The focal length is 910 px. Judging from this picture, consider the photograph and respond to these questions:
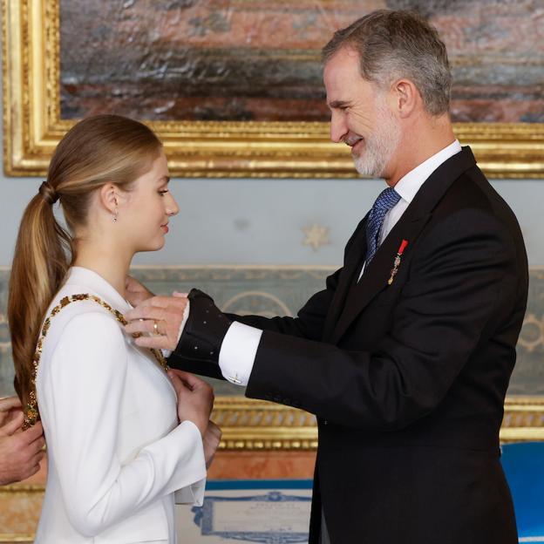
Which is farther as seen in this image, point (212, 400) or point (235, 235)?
point (235, 235)

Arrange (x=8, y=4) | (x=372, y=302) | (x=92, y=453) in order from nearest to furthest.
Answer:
(x=92, y=453)
(x=372, y=302)
(x=8, y=4)

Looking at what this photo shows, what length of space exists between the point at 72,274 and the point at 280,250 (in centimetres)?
201

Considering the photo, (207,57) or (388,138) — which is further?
(207,57)

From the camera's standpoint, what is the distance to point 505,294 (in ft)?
7.00

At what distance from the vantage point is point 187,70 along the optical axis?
4.01 metres

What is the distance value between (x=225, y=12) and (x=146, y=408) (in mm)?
2391

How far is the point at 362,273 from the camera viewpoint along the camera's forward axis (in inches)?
96.3

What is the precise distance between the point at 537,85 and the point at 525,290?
6.96 ft

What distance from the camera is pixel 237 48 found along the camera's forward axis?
4.02 m

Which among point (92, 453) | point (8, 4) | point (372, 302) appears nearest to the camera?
point (92, 453)

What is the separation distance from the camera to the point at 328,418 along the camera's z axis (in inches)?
81.7

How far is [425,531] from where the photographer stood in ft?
7.00

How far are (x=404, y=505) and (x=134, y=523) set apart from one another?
627mm

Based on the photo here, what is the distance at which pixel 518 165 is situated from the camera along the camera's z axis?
13.5 feet

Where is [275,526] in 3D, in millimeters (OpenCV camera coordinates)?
(13, 1054, 3789)

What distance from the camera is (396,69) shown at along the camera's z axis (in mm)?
2371

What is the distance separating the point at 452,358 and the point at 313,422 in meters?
2.15

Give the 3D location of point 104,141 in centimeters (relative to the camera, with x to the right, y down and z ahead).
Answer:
(-40, -31, 219)

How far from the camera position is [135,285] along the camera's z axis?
2.44 metres

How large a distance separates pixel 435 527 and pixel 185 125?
238 centimetres

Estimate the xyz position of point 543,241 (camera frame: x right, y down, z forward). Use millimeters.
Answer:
(1245, -142, 4188)

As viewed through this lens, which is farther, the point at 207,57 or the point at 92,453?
the point at 207,57
